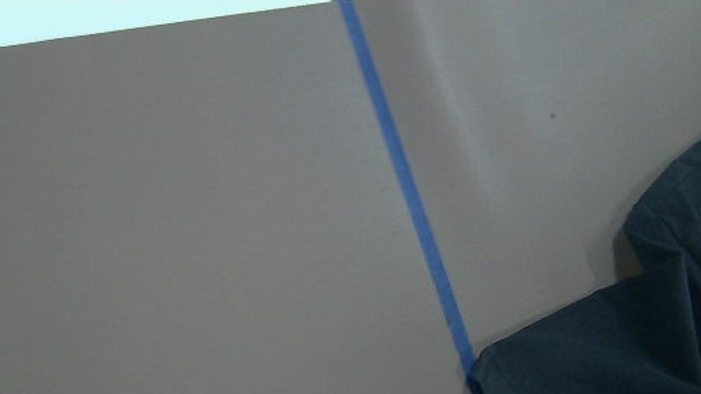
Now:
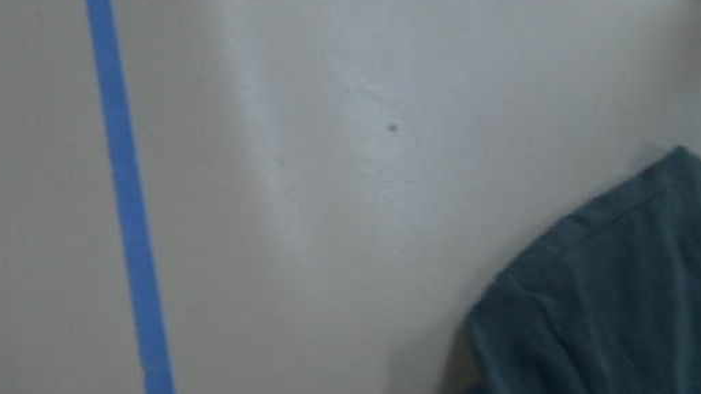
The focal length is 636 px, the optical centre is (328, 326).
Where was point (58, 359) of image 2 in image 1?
[390, 282]
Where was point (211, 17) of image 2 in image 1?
[429, 61]
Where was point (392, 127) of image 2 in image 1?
[552, 115]
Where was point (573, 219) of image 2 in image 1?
[681, 161]
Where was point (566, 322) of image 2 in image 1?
[684, 231]
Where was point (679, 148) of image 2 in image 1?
out of view
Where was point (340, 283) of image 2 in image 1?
[536, 222]
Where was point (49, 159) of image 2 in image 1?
[360, 168]
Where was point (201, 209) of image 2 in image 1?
[447, 187]
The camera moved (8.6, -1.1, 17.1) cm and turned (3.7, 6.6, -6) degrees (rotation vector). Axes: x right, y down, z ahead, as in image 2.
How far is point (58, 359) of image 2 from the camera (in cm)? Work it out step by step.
In image 1: (390, 282)
Lens distortion: small
With the camera's turn undone = (390, 282) rotated by (-3.7, -6.6, 6) degrees = (319, 326)
Shift in x = 319 - 58 = 261 px
Pixels from centre = 319 - 328 = -9 px
Depth = (focal length × move right - pixels from centre × move ahead) / shift = (636 × 8.6 - (-9) × 17.1) / 261 = (5469.6 - (-153.9)) / 261 = 5623.5 / 261 = 21.5 cm
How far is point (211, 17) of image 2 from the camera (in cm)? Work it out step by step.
In image 1: (429, 61)
Lens distortion: small
With the camera's turn undone = (429, 61) rotated by (-3.7, -6.6, 6) degrees = (377, 119)
Shift in x = 377 - 211 = 166 px
Pixels from centre = 377 - 328 = 49 px
Depth = (focal length × move right - pixels from centre × move ahead) / shift = (636 × 8.6 - 49 × 17.1) / 166 = (5469.6 - 837.9) / 166 = 4631.7 / 166 = 27.9 cm
